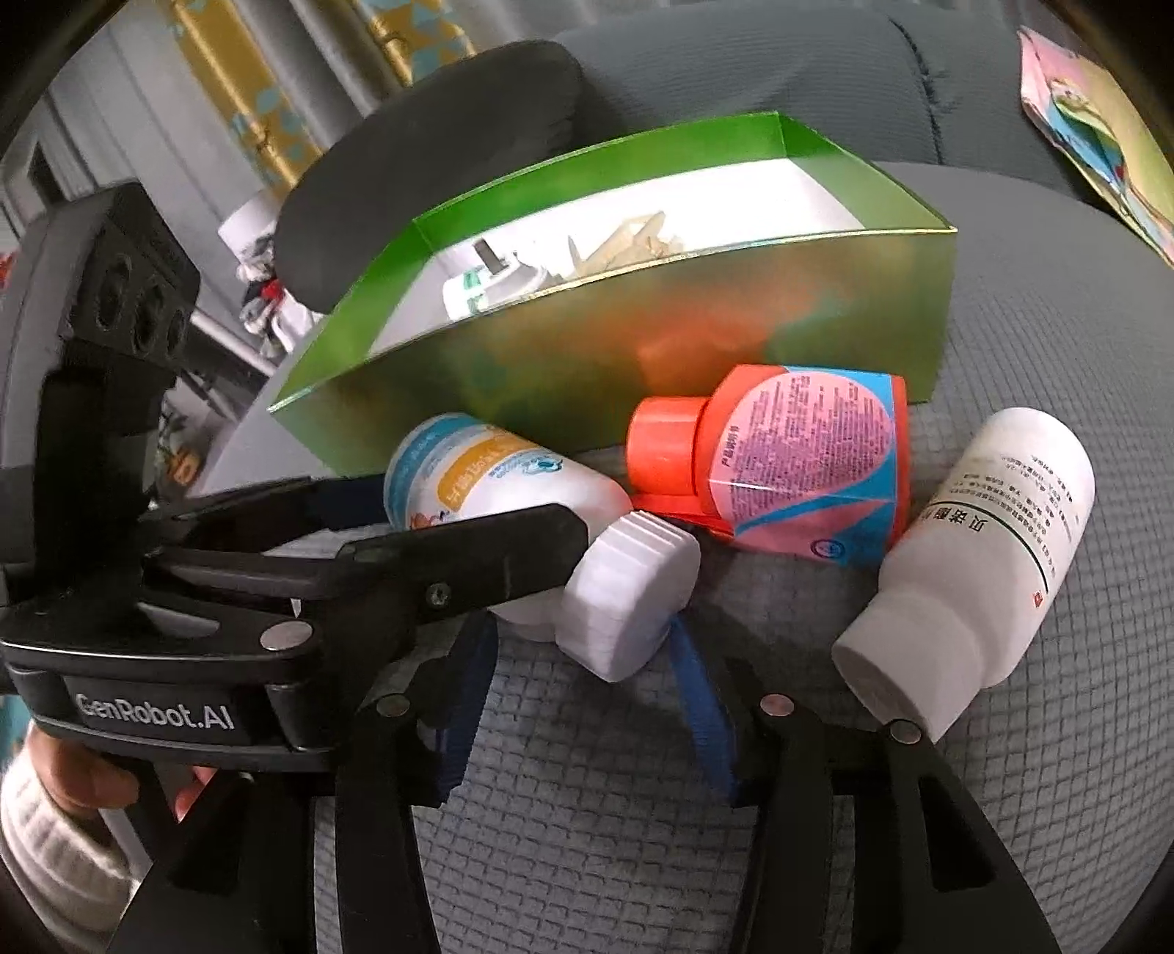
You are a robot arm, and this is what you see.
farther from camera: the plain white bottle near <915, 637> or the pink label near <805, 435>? The pink label
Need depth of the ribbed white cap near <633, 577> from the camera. 9.4 cm
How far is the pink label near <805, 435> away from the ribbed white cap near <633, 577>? 5.6 cm
